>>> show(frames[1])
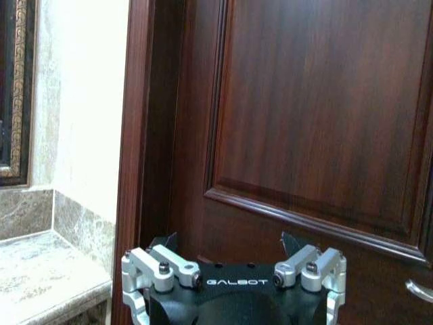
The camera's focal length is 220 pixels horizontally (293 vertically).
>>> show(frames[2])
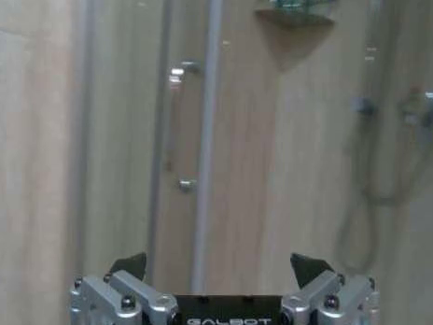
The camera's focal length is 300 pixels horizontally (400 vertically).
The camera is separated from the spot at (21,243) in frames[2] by 73 cm.
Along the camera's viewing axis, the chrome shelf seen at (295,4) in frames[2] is 115 cm out.
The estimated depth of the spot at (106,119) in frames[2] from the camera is 81 cm.
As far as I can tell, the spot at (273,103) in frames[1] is 47 cm from the camera.
